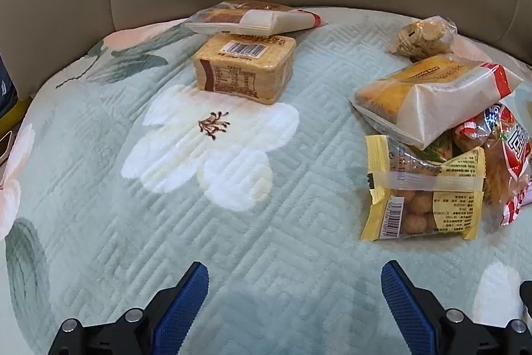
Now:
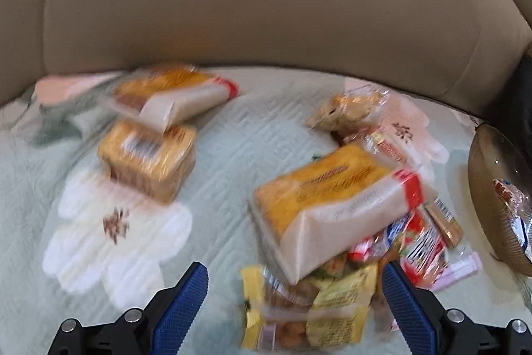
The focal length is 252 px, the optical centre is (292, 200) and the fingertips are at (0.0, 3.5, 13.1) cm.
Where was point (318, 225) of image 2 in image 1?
[432, 95]
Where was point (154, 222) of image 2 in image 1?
[257, 118]
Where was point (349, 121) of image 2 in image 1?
[427, 42]
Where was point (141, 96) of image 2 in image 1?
[235, 14]
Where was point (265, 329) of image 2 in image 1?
[392, 203]
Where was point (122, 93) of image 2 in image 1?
[213, 15]
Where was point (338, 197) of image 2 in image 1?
[440, 81]
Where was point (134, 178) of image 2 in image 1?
[235, 80]
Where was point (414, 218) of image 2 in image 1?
[505, 110]
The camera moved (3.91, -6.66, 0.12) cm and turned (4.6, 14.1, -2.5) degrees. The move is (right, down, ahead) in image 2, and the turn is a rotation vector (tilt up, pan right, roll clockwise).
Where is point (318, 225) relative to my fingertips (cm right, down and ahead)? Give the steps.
In image 1: (432, 95)
Lens distortion: too large to triangulate
Depth ≈ 15.2 cm
Right of the camera = (x - centre x) · depth / focal length = (318 - 292) · 15.2 / 252 = 1.6 cm
Down from the camera = (y - centre y) · depth / focal length = (225 - 200) · 15.2 / 252 = 1.5 cm
From the fingertips = (right, down, depth) - fingertips = (1.6, 1.5, 15.2) - (0.0, 3.5, 13.1) = (1.6, -2.0, 2.1) cm
If I closed now, would that point be between the fingertips? no
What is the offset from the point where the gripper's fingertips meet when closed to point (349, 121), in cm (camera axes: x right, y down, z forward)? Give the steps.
In image 1: (427, 42)
Lens distortion: too large to triangulate
Depth ≈ 24.9 cm
Right of the camera ≈ 5.9 cm
Down from the camera ≈ -8.2 cm
From the fingertips = (right, down, depth) - fingertips = (5.9, -8.2, 24.9) - (0.0, 3.5, 13.1) = (5.9, -11.7, 11.8) cm
If I closed now, would that point be between the fingertips? no
